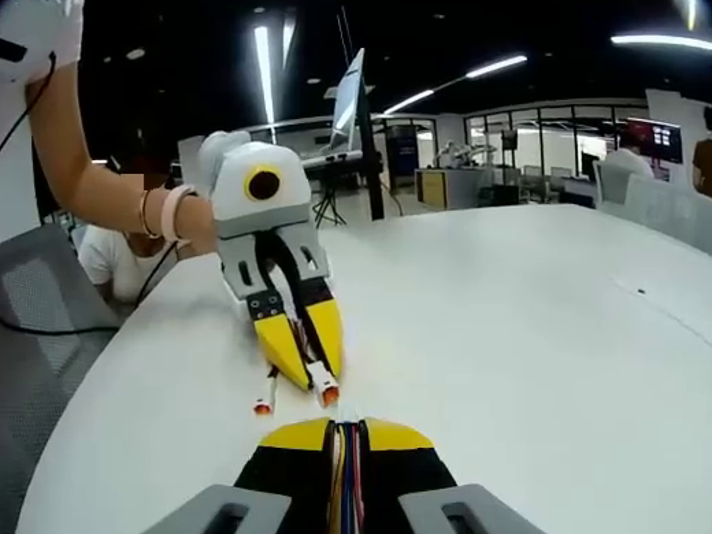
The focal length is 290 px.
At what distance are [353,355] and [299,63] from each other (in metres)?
4.403

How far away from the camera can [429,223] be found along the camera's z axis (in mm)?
558

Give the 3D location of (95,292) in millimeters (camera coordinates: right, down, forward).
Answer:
(-329, 22, 252)

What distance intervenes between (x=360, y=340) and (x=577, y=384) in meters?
0.160

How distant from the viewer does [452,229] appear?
50.0 centimetres

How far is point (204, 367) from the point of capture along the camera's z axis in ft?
0.624

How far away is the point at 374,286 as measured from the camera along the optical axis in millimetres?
301

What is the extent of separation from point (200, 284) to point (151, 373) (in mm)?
209

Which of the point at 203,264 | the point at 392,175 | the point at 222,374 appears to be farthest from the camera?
the point at 392,175

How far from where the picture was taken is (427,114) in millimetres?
5234

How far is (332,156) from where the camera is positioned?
552 mm

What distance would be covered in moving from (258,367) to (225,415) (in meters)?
0.049

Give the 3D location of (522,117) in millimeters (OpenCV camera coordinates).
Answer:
(3390, -3124, 4587)

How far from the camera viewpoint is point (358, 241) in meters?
0.481

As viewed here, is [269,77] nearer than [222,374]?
No

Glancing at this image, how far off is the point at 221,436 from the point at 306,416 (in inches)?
2.03

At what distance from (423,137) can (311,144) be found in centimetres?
224.4

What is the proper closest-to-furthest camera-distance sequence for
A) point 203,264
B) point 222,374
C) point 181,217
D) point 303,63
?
1. point 222,374
2. point 181,217
3. point 203,264
4. point 303,63

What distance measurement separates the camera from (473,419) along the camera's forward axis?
0.419ft

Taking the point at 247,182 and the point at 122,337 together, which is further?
the point at 122,337

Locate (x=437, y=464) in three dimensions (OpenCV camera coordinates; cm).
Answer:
(2.5, 5.7, 6.7)

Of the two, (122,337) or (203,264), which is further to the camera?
(203,264)

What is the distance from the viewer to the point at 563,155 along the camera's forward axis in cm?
406.7
